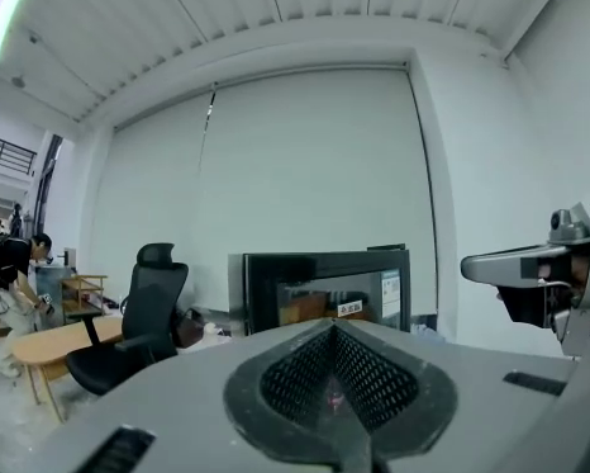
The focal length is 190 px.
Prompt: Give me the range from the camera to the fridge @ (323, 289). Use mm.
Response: 323 mm.

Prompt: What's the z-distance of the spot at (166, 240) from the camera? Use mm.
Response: Somewhere near 1531 mm.

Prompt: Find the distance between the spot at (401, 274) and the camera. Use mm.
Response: 414 mm from the camera.

